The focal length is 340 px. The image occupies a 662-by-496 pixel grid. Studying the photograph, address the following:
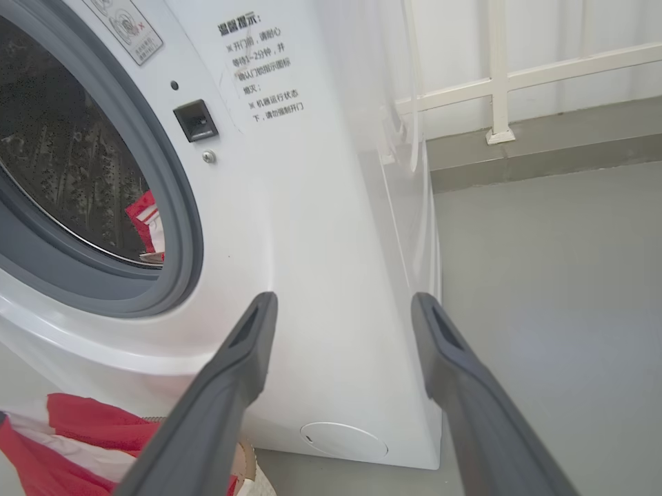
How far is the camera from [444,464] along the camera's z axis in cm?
39.4

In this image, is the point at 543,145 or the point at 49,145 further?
the point at 543,145

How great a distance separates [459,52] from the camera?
0.751 meters

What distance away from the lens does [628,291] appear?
0.503m

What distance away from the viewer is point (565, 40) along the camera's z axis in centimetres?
70.6

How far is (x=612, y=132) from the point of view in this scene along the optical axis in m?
0.726

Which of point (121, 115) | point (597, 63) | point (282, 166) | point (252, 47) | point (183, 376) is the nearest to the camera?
point (252, 47)

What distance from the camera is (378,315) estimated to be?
230mm

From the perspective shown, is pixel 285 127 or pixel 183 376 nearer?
pixel 285 127

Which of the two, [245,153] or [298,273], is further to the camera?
[298,273]

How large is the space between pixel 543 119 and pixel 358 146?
3.046 ft

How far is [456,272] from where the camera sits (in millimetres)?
649

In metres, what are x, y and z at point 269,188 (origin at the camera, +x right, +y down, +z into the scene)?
(-0.034, -0.033, 0.190)

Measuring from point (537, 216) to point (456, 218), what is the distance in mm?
161

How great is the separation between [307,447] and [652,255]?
618 millimetres

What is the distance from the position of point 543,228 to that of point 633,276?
17.6 cm

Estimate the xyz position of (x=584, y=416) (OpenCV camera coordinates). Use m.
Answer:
(0.308, 0.205, 0.399)

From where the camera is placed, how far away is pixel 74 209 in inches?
17.57

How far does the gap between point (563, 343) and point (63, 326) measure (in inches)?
26.12

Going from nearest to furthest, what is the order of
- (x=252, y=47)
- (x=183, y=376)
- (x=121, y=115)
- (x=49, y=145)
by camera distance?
(x=252, y=47) → (x=121, y=115) → (x=183, y=376) → (x=49, y=145)

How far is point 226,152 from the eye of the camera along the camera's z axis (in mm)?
200

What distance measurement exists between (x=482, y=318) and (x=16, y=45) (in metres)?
0.766

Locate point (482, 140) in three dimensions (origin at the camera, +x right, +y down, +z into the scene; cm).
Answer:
(39.4, -27.9, 87.2)
